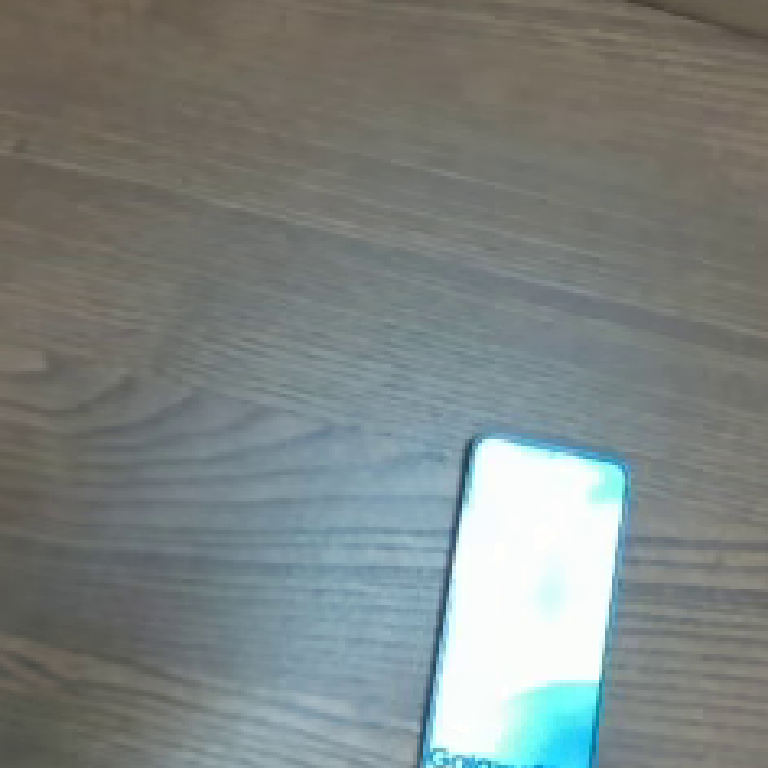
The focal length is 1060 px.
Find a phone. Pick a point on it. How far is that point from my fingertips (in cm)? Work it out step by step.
Where the fingertips would meet: at (278, 751), depth: about 9.5 cm
Phone: at (515, 714), depth: about 46.5 cm
Ahead = object depth - fingertip depth = 46.5 - 9.5 = 37.0 cm
Right of the fingertips: about 10.1 cm
Down from the fingertips: about 11.5 cm
Total distance = sqrt(ahead^2 + right^2 + down^2) = sqrt(37.0^2 + 10.1^2 + 11.5^2) = 40.0 cm
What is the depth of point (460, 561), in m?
0.478
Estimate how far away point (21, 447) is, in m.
0.469
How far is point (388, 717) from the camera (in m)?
0.465
